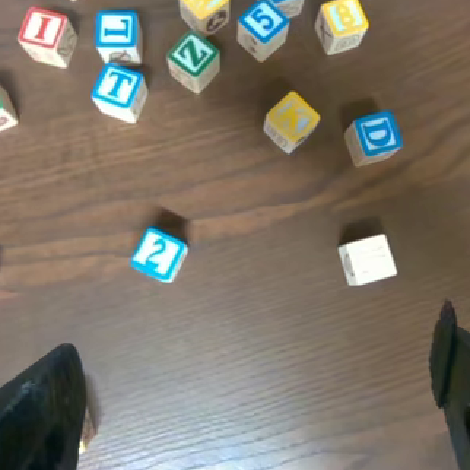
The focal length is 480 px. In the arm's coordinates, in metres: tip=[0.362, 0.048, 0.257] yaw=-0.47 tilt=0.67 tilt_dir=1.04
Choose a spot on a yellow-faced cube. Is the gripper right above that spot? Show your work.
Yellow-faced cube: at (291, 121)
Where the gripper would land: (233, 336)
Gap right in the image ≈ 0.039 m
Gap up in the image ≈ 0.155 m
Image right, in the arm's axes = (cos(yaw), sin(yaw)) = (cos(-0.47), sin(-0.47)) = (0.892, -0.453)
Image up, in the arm's axes = (-sin(yaw), cos(yaw)) = (0.453, 0.892)
Move = gap right × image right + gap up × image up = 0.039 × (0.892, -0.453) + 0.155 × (0.453, 0.892) = (0.105, 0.121) m
Target = tip + move = (0.362, 0.048) + (0.105, 0.121) = (0.467, 0.169) m
Length of the move = √(0.105² + 0.121²) = 0.160 m
Lined up (within 0.02 m)? 0.160 ≥ 0.02, so no
